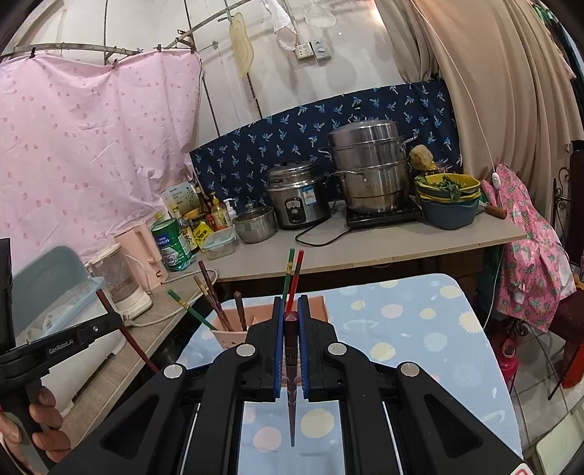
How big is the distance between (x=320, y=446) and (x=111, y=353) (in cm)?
54.1

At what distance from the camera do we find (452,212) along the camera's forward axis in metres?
0.601

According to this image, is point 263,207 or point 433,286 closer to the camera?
point 433,286

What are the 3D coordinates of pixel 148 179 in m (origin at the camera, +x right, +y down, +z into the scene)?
(-0.711, -0.294, 0.985)

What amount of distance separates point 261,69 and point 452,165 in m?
1.105

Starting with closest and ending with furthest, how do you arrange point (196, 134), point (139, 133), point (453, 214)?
point (453, 214)
point (139, 133)
point (196, 134)

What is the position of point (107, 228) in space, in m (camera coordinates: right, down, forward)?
(-0.730, -0.044, 0.718)

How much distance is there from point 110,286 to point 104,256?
9.77 inches

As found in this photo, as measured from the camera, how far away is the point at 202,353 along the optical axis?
19.18 inches

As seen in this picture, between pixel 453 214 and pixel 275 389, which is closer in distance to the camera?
pixel 275 389

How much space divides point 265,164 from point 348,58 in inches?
29.83

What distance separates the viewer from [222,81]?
3.681ft

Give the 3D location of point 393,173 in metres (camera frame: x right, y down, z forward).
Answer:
(0.345, -0.221, 0.726)

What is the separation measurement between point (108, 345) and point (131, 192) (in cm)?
69.0

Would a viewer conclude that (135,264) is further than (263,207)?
No

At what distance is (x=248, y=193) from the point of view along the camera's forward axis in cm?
131.7

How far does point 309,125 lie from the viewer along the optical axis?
3.429 ft

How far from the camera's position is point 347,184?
31.66 inches

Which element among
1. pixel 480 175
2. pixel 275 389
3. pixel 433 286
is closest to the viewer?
pixel 275 389

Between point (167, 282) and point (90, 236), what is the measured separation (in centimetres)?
36.0

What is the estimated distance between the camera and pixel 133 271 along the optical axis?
0.656 meters

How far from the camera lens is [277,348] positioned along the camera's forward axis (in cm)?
7.9

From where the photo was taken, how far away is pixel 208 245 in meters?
0.916
